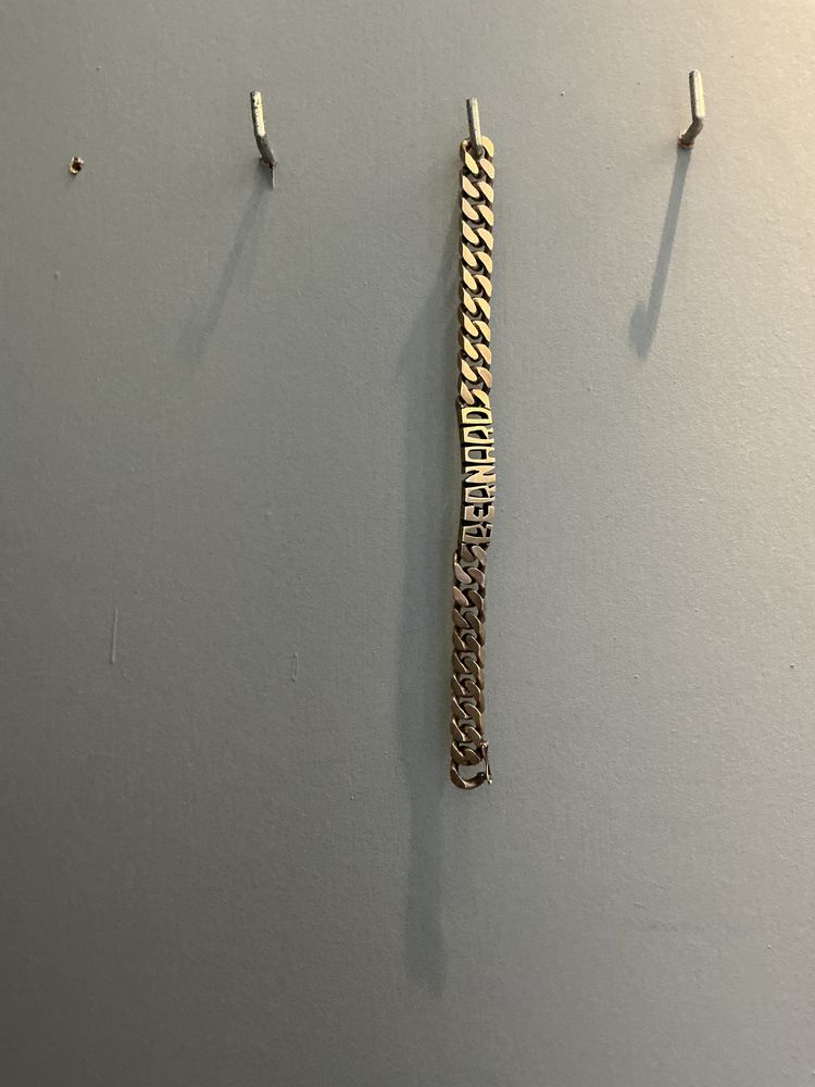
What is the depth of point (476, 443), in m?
0.284
